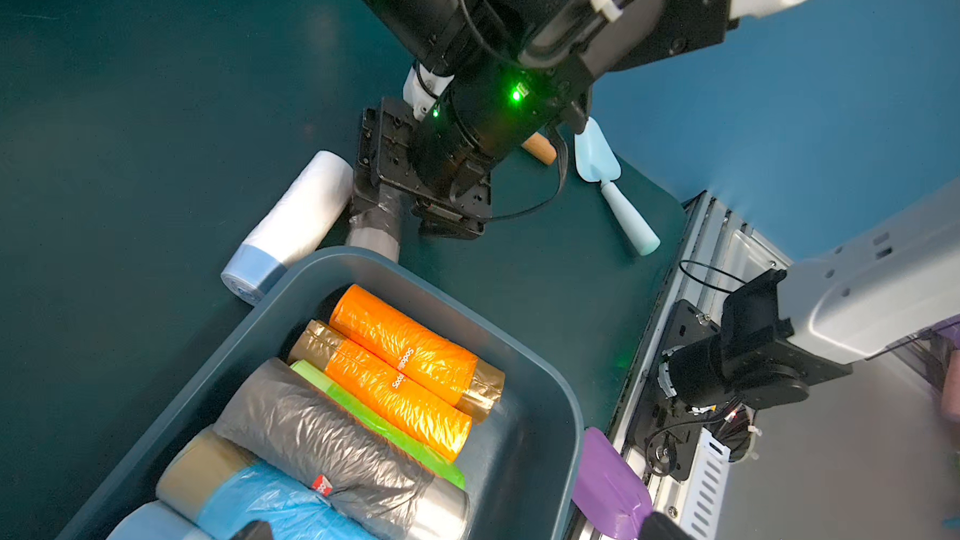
TCP correction for the white roll @ column 303, row 215	0.13m left; 0.02m up.
the grey roll @ column 282, row 419 distance (gripper tips)	0.14m.
fingertip approach offset of the white roll @ column 303, row 215	0.25m.
